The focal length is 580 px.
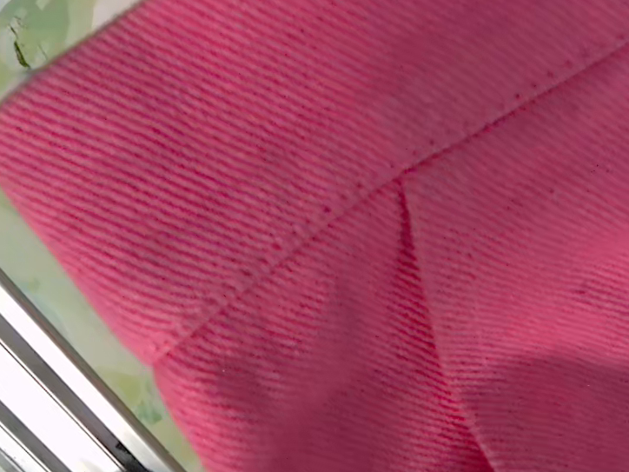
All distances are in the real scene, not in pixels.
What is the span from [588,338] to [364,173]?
0.184 ft

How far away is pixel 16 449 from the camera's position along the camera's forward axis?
24.8 cm

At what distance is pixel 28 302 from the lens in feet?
0.728

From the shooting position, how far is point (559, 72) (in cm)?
10.7

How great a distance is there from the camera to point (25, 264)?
0.216 metres

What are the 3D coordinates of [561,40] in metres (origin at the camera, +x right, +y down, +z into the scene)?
(0.045, -0.033, 0.106)

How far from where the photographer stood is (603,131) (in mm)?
108

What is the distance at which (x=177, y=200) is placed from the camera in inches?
3.95

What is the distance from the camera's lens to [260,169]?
104mm

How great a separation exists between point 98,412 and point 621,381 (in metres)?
0.196

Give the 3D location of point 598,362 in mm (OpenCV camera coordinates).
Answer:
(59, 25, 115)

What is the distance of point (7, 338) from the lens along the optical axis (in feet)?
0.750

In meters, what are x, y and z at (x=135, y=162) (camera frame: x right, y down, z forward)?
(-0.029, -0.011, 0.099)

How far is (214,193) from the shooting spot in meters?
0.102
